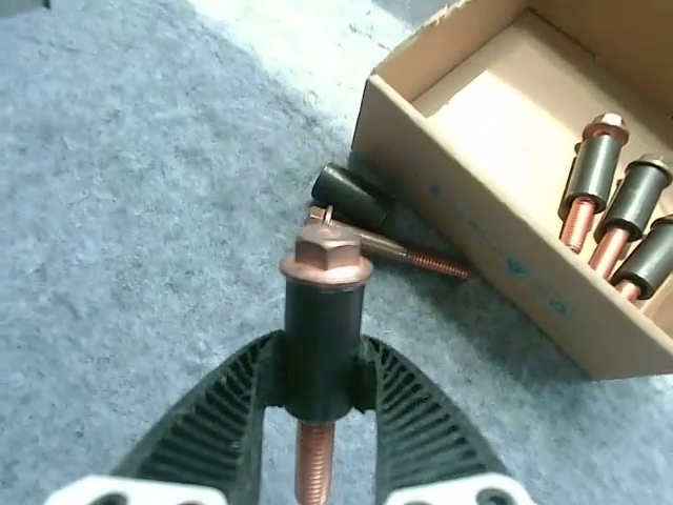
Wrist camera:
**Could you check which is nearer to the camera, pixel <100, 361> or pixel <417, 425>?**
pixel <417, 425>

**Estimate how far from the lens pixel <427, 154> is. Report lengths in centimeters. Just the number.**
18.3

**How far do you reckon pixel <414, 173> is from pixel <84, 82>? Report lengths in centimeters. Just the number.**
16.1

**In this image, is pixel <84, 82> over 9 centimetres away from the camera? Answer yes or no.**
Yes.

**Which sits in front relative to the camera, pixel <204, 440> or pixel <414, 173>?**
pixel <204, 440>

**Estimate the distance between the camera and pixel <65, 42>. Report lengths in centimeters. Just the number.**
23.0

